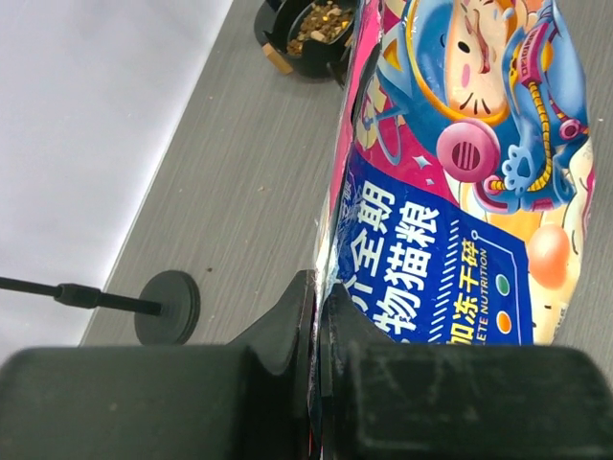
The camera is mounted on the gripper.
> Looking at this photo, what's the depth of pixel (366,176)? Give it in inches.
7.0 inches
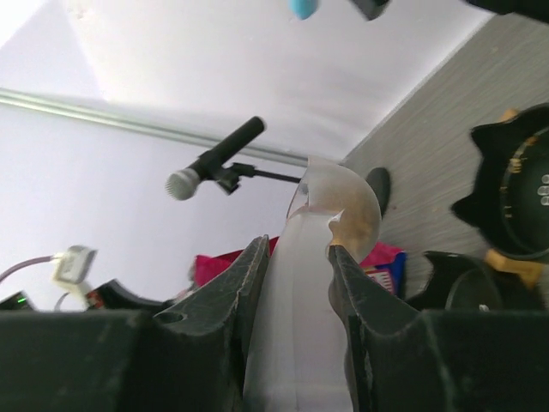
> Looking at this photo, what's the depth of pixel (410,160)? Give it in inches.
23.4 inches
